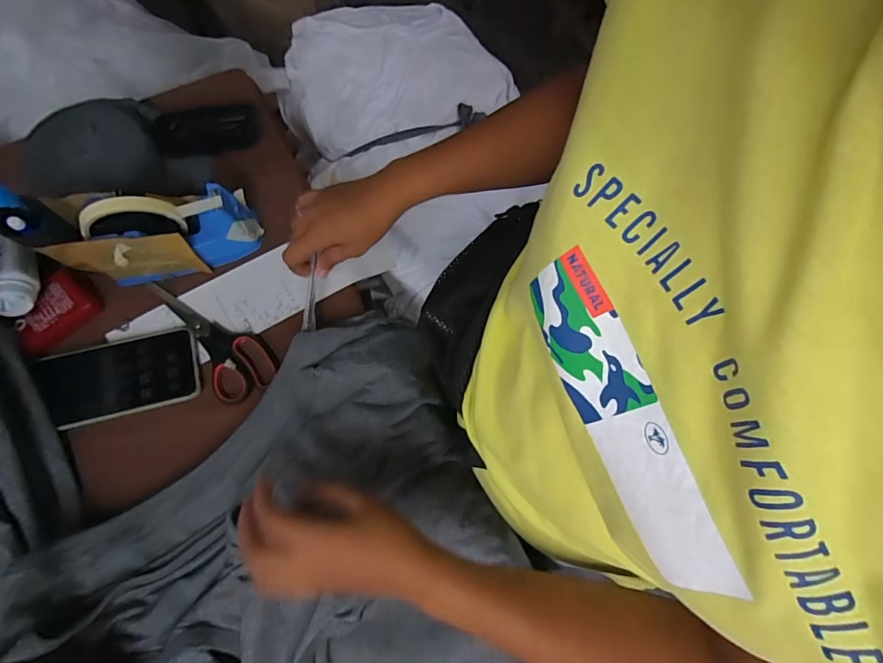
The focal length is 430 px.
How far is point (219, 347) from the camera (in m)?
0.46
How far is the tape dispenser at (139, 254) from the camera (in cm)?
44.1
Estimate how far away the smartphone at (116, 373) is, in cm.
44.5
